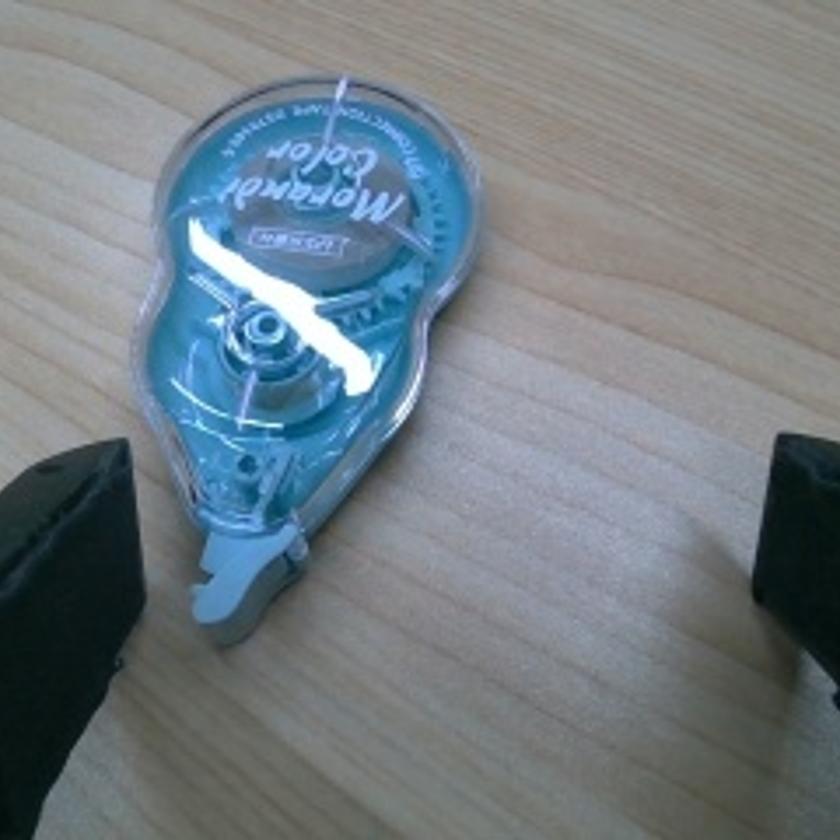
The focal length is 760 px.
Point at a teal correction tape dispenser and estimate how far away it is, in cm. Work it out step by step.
Location: (316, 201)
Edges: (149, 303), (408, 408)
Size in pixels = √((408 - 149)² + (408 - 303)²) = 279 px
Physical size ≈ 4.1 cm
Distance from the camera = focal length × physical size / size in pixels = 760 × 4.1 / 279 = 11.2 cm
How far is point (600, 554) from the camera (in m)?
0.105
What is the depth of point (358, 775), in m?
0.091
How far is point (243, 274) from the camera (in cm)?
11.1
